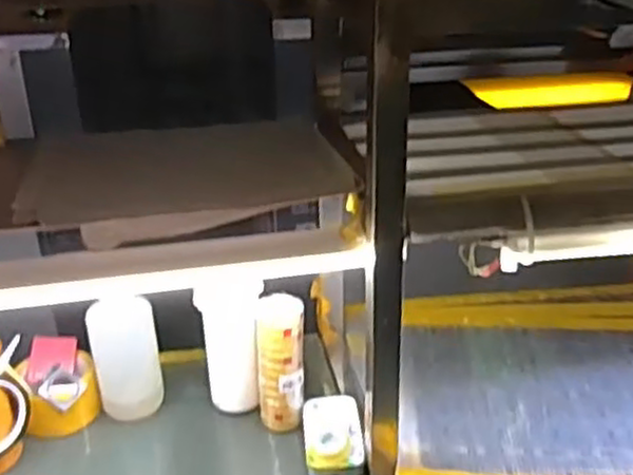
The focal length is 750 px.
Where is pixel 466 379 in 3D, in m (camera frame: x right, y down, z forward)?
(0.190, 0.179, 0.939)

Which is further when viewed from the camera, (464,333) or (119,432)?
(464,333)

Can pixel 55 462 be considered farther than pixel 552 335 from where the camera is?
No

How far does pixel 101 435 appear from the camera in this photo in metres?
0.887

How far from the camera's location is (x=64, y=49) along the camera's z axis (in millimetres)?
1529

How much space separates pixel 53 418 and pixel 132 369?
9.9 cm

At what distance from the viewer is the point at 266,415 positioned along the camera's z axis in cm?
86.6

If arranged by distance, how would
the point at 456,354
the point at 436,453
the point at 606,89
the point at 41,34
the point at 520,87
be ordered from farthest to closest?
the point at 520,87, the point at 606,89, the point at 41,34, the point at 456,354, the point at 436,453

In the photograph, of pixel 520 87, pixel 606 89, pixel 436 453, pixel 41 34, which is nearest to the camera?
pixel 436 453

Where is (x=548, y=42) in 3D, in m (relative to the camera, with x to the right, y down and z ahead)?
(0.632, -0.531, 2.027)

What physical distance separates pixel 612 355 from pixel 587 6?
4.053 ft

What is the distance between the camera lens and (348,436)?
82.5cm

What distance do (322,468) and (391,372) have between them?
0.462 ft

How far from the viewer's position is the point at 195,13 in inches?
100.09

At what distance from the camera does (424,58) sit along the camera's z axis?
2.235m

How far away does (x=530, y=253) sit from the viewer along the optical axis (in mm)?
696

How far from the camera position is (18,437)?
32.15 inches

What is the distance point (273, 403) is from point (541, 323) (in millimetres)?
418

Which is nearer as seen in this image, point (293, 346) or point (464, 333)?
point (293, 346)

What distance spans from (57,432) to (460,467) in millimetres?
452

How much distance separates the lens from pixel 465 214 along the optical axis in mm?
700

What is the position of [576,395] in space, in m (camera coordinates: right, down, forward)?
(0.324, 0.197, 0.924)

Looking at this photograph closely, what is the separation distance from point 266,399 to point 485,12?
1.588 m
